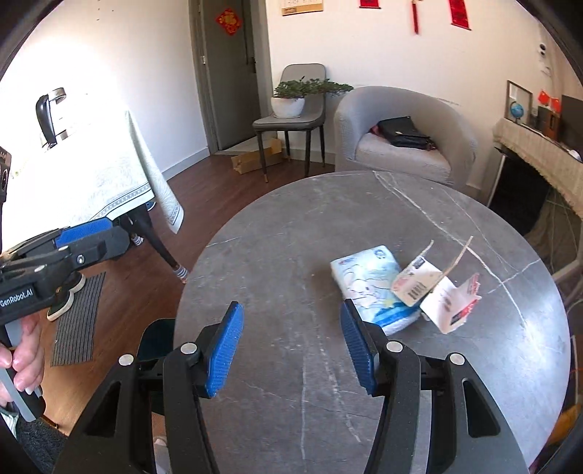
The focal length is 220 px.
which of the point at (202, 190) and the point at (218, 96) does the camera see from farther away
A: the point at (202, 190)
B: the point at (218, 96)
B
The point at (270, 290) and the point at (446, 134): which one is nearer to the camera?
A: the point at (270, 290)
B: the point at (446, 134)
A
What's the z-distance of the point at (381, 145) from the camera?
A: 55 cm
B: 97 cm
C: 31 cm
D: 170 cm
B
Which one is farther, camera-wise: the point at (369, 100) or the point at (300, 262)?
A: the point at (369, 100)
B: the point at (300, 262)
A
